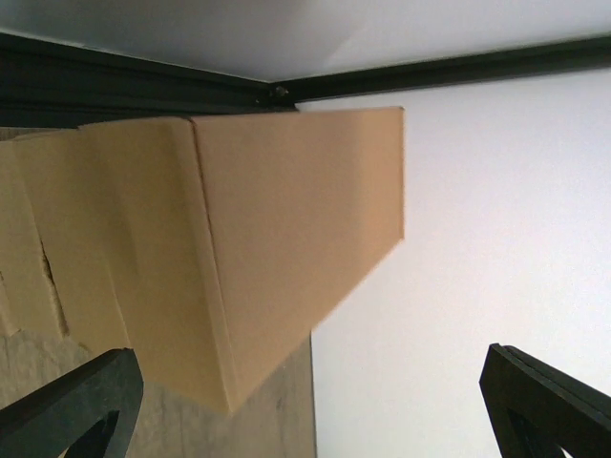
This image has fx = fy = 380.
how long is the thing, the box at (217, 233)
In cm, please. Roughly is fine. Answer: 17
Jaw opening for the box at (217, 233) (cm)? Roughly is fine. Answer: 9
